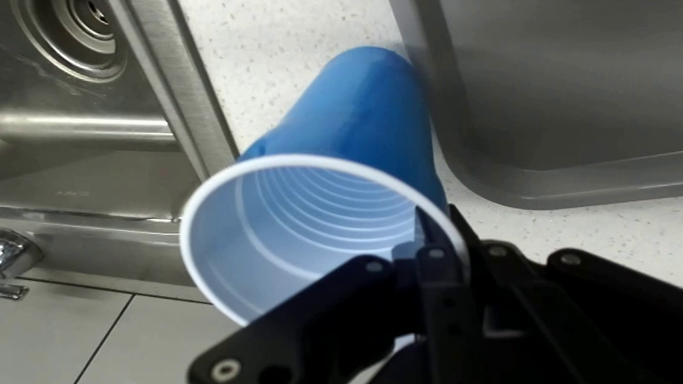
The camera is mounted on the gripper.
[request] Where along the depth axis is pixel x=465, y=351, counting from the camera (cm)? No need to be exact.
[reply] Pixel x=465, y=351 sits about 8 centimetres away.
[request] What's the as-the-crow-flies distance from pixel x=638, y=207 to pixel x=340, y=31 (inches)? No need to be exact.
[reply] Around 9 inches.
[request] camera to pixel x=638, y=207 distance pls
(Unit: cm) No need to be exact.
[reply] The camera is 28 centimetres from pixel x=638, y=207.
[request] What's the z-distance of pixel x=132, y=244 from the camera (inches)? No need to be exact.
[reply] About 18 inches from the camera.
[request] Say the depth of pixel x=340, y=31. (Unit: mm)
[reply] Depth: 243 millimetres.
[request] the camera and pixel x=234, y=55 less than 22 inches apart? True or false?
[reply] True
